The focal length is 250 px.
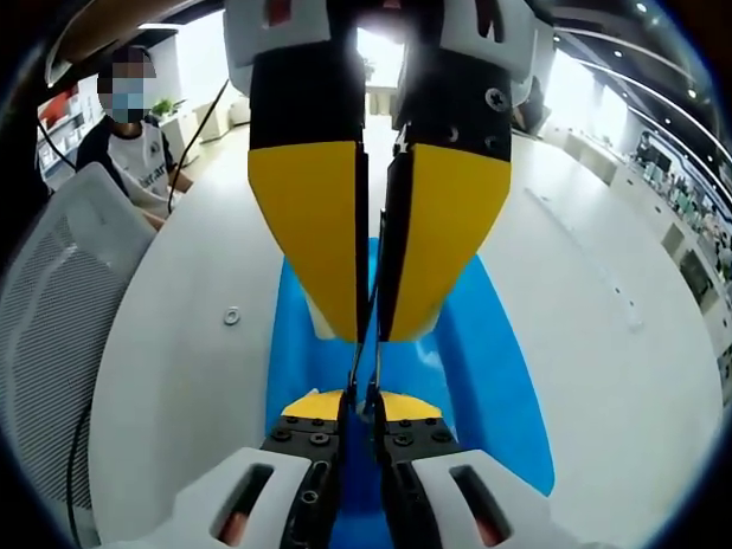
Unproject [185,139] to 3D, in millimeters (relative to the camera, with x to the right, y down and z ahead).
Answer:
(-2241, -1710, 2171)

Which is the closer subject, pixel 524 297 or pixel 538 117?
pixel 524 297

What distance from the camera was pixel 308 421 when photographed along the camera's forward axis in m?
0.075

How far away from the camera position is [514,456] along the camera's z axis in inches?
3.37

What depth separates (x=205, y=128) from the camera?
2.798 meters

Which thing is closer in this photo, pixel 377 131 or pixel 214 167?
pixel 214 167

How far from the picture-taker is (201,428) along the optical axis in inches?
4.44

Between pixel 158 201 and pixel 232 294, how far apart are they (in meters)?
0.688

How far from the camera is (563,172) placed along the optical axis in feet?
1.556

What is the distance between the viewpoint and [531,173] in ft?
1.354

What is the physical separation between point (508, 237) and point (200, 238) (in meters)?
0.354

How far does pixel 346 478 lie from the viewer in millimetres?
101

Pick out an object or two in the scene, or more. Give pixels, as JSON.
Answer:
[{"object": "tweezers", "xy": [377, 362]}]

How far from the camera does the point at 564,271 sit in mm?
218

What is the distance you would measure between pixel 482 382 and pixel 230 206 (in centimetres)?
33.1

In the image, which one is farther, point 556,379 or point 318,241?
point 556,379

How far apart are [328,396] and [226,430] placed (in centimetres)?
8.8

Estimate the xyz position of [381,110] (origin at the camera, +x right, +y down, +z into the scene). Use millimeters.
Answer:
(188, -1898, 2445)
